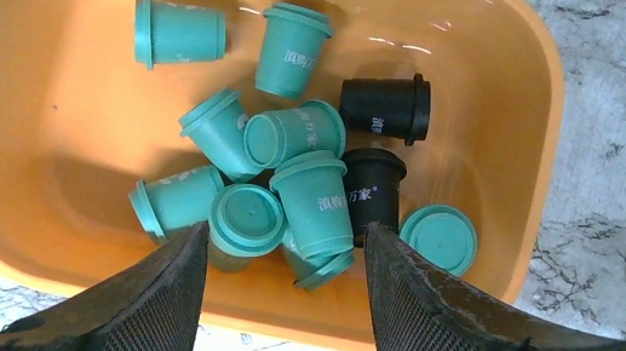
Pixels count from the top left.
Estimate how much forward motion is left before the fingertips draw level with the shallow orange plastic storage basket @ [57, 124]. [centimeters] About 9.9 centimeters, forward only.
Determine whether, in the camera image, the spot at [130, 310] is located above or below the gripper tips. The spot at [130, 310] appears below the gripper tips in the camera image.
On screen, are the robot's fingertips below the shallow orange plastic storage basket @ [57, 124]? Yes.
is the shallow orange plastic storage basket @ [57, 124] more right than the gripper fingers No
